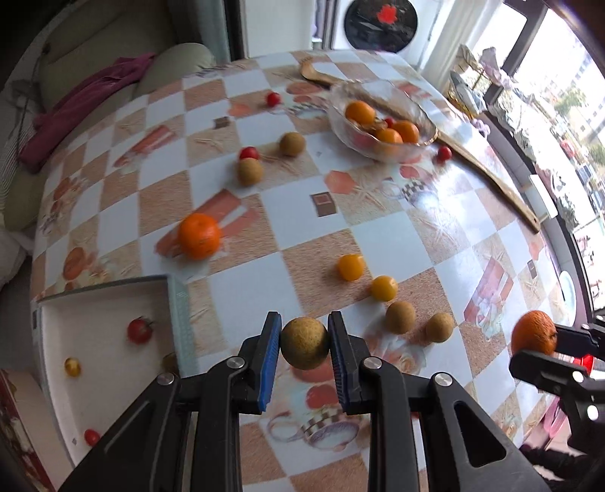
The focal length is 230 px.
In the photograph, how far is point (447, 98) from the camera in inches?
42.61

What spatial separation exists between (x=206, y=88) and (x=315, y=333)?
1.247 feet

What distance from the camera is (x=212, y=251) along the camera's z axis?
0.587ft

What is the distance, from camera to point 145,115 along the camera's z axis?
252 millimetres

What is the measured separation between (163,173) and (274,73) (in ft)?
0.793

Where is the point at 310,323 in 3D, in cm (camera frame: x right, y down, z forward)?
(0.3, 3.3, 11.5)

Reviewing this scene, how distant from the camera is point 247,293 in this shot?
0.186 m

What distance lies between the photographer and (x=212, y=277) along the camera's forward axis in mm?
188

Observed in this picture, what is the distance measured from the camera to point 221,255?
19.5cm

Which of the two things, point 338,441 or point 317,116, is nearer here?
point 338,441

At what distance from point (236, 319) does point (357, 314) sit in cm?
9.9

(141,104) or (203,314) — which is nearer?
(203,314)

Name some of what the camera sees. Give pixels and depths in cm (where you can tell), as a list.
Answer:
- tan round fruit (304, 343): 10.8 cm
- white tray (106, 303): 16.7 cm
- red cherry tomato (139, 330): 14.9 cm
- large orange (534, 338)
- round table (378, 235): 21.0 cm

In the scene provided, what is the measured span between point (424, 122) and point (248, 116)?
222mm

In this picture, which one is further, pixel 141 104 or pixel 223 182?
pixel 141 104

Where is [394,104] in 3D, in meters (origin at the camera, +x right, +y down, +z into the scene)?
(0.121, -0.206, 0.247)

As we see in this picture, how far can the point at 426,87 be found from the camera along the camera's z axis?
317mm

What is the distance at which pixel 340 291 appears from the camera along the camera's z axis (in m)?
0.191
